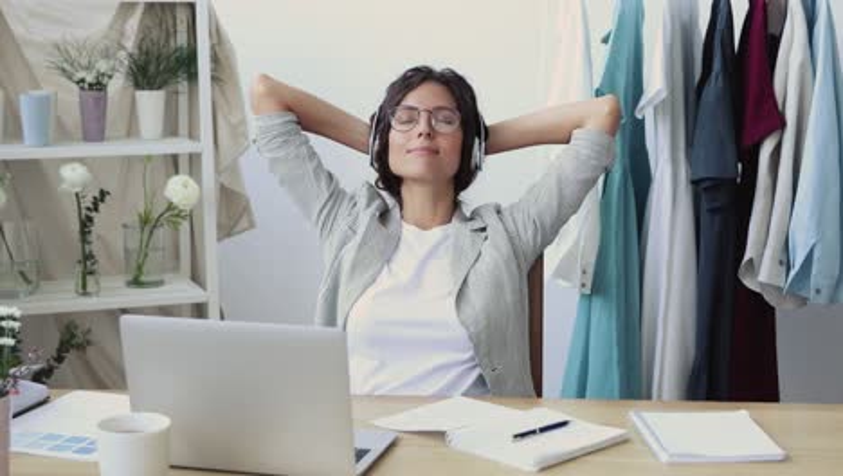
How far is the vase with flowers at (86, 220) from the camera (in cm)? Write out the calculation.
Opposite edges: (77, 162), (97, 294)
Physical span across the view ≈ 34.0 cm
Span in pixels = √((97 − 77)² + (294 − 162)²) = 134 px
Focal length ≈ 1180 px
Distance from the camera = focal length × physical span ÷ span in pixels = 1180 × 34.0 ÷ 134 = 299.4 cm
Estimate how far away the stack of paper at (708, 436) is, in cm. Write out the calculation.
Opposite edges: (629, 413), (786, 456)
Physical span across the view ≈ 24.4 cm
Span in pixels = √((786 − 629)² + (456 − 413)²) = 163 px
Distance from the camera = focal length × physical span ÷ span in pixels = 1180 × 24.4 ÷ 163 = 176.6 cm
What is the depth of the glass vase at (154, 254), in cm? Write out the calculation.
Opposite edges: (137, 223), (137, 287)
Physical span across the view ≈ 16.7 cm
Span in pixels = 287 − 223 = 64 px
Distance from the camera = focal length × physical span ÷ span in pixels = 1180 × 16.7 ÷ 64 = 307.9 cm
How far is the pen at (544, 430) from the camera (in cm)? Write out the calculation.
Opposite edges: (511, 438), (571, 421)
Physical span across the view ≈ 9.2 cm
Span in pixels = √((571 − 511)² + (438 − 421)²) = 62 px
Distance from the camera = focal length × physical span ÷ span in pixels = 1180 × 9.2 ÷ 62 = 175.1 cm
